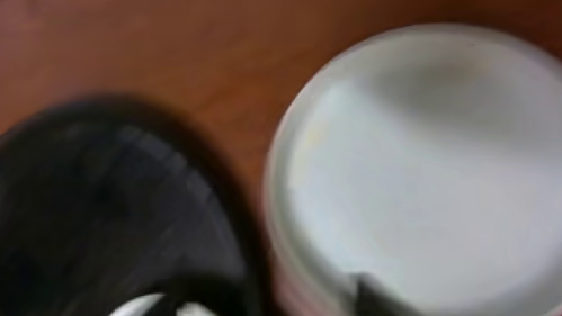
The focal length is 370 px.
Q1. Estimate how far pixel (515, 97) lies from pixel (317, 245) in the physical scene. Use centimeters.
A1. 14.9 cm

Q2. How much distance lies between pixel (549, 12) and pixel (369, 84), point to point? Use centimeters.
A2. It's about 11.1 cm.

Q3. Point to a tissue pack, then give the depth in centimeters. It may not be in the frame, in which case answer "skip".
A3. skip

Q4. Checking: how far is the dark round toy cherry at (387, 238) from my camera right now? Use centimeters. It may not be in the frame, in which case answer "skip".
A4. skip

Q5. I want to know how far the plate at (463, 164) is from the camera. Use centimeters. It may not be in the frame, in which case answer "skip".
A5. 23.2 cm, roughly.

